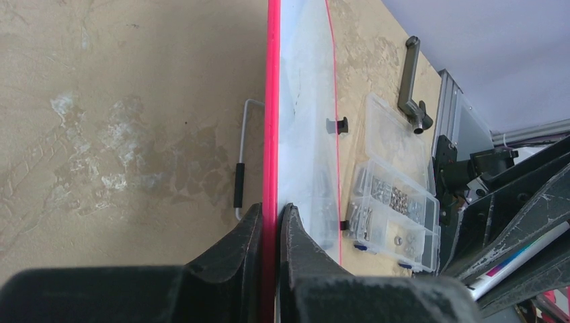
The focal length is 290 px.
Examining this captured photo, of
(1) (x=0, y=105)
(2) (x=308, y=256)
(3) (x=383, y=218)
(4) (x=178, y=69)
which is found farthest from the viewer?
(3) (x=383, y=218)

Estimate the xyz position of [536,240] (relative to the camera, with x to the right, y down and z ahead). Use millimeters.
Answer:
(129, 40, 149)

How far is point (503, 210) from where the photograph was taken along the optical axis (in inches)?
7.05

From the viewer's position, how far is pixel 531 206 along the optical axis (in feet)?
0.493

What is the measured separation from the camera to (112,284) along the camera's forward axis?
33mm

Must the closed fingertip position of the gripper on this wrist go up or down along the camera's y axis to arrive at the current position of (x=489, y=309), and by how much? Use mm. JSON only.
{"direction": "down", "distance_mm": 49}

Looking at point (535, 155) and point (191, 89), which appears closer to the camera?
point (535, 155)

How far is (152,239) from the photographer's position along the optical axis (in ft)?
0.926

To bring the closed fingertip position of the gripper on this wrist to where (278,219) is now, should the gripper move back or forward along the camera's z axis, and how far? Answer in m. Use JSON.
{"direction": "back", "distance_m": 0.021}

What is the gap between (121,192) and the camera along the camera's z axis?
0.274 meters

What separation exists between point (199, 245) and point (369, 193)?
28.0 cm

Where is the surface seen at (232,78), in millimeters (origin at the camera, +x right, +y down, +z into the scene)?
(-73, -109, 369)

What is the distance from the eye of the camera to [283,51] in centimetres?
15.1

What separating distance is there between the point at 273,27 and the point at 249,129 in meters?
0.232

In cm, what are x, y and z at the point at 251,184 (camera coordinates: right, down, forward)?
(-4.6, 2.4, 35.5)

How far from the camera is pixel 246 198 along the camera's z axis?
13.67 inches

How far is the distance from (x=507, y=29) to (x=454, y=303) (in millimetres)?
798

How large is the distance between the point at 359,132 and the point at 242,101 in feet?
0.738

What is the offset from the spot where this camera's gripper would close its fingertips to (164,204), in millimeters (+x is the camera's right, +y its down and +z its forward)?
(-120, 17, 146)

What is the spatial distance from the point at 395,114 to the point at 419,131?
5.9cm

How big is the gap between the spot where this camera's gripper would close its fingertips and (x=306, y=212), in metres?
0.043

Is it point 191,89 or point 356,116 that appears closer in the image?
point 191,89

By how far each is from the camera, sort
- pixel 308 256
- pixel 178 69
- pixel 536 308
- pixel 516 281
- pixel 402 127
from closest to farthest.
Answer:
1. pixel 308 256
2. pixel 516 281
3. pixel 178 69
4. pixel 402 127
5. pixel 536 308

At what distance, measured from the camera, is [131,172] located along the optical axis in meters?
0.282

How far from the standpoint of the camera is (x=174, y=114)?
317 millimetres

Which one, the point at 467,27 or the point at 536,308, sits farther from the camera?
the point at 536,308

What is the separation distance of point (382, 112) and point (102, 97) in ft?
1.485
